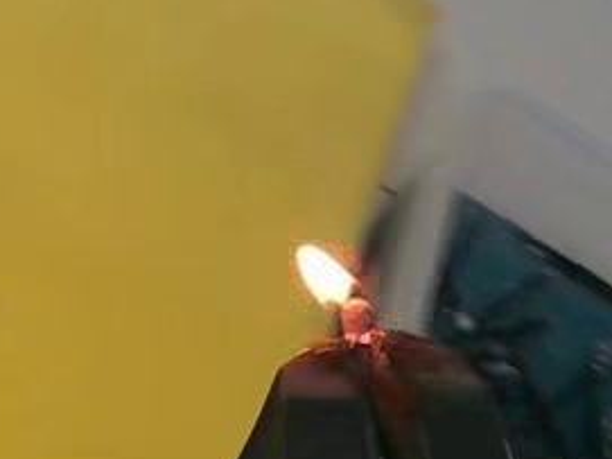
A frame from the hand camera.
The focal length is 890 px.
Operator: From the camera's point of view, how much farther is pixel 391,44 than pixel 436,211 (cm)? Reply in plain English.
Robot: Pixel 391,44 is 9.9 centimetres farther back.
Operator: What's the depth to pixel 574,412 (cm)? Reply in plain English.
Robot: It's roughly 28.3 centimetres from the lens.
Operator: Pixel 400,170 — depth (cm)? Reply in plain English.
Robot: Estimated at 31.7 centimetres.
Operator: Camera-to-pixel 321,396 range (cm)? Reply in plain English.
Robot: 7.5 centimetres or so.
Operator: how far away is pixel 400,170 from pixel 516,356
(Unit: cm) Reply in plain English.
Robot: My estimate is 7.8 centimetres.
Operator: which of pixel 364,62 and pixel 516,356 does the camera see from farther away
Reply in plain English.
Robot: Pixel 364,62.
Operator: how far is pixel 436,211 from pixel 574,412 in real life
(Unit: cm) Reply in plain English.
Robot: Looks like 8.7 centimetres.
